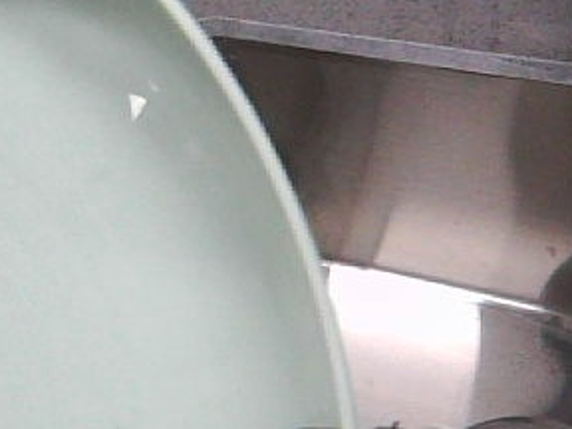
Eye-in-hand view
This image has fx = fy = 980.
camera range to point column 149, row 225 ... 14.5 centimetres
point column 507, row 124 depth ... 64.1 centimetres
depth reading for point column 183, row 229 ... 14.4 centimetres
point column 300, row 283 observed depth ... 12.9 centimetres
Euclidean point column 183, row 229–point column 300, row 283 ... 2.3 centimetres
